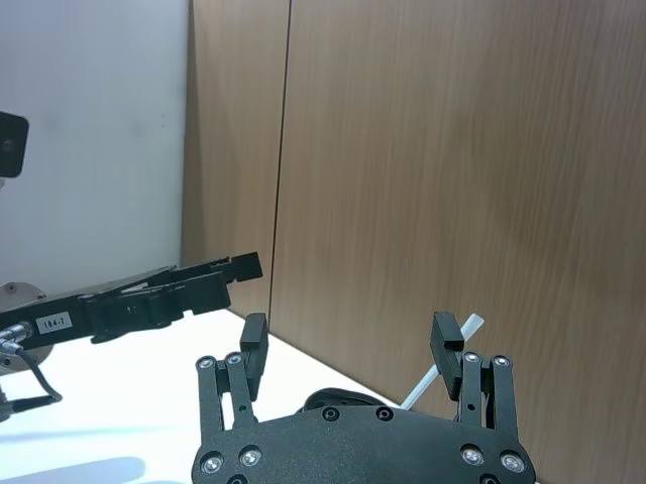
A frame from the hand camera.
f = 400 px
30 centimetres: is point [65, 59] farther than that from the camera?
Yes
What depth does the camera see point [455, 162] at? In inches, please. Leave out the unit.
16.9
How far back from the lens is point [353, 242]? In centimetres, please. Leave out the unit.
54.5
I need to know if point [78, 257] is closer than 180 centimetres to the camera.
Yes
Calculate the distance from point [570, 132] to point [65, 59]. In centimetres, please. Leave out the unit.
81.0
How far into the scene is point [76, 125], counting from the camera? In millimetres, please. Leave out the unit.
741
